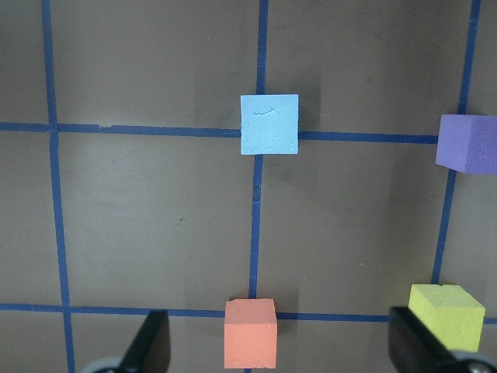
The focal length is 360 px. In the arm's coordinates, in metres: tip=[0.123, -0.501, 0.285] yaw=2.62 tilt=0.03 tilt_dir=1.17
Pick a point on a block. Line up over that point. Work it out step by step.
Block: at (251, 329)
Where the gripper would land: (259, 199)
Error right in the image ≈ -0.015 m
Error up in the image ≈ -0.147 m
Image right, in the arm's axes = (cos(yaw), sin(yaw)) = (cos(2.62), sin(2.62)) = (-0.867, 0.498)
Image up, in the arm's axes = (-sin(yaw), cos(yaw)) = (-0.498, -0.867)
Move = error right · image right + error up · image up = -0.015 · (-0.867, 0.498) + (-0.147) · (-0.498, -0.867) = (0.086, 0.120) m
Goal = tip + move = (0.123, -0.501) + (0.086, 0.120) = (0.209, -0.381) m
Length of the move = √(0.086² + 0.120²) = 0.148 m
Already lined up (within 0.02 m)? 0.148 ≥ 0.02, so no
